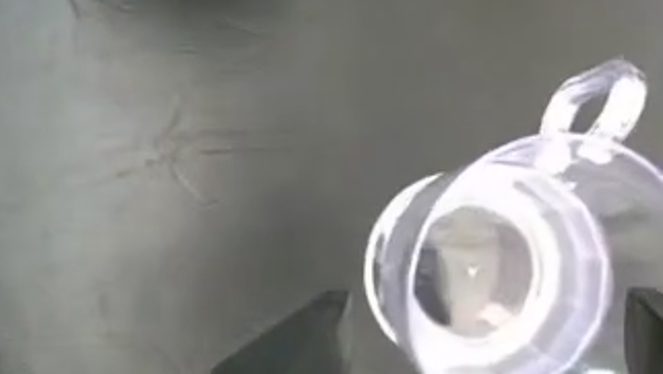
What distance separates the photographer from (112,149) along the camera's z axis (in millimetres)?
207

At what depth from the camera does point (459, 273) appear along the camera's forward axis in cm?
19.6

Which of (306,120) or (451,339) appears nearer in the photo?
(451,339)

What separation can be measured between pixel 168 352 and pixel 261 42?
0.098m

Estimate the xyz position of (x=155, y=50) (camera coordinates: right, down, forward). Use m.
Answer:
(-0.051, -0.040, 0.211)

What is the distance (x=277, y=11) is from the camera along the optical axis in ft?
0.711

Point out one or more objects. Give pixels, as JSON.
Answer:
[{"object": "small clear glass cup", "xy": [533, 292]}]

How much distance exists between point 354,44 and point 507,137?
0.060m

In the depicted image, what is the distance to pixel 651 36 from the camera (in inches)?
9.20

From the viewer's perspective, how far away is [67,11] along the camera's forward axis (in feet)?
0.683

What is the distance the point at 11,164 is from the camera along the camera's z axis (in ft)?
0.666

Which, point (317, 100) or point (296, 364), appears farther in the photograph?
point (317, 100)

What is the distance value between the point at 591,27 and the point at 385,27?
2.99 inches

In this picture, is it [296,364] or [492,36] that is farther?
[492,36]

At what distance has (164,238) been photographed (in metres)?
0.206

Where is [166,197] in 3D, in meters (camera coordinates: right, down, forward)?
(-0.048, 0.003, 0.207)

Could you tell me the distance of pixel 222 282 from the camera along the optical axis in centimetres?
20.7
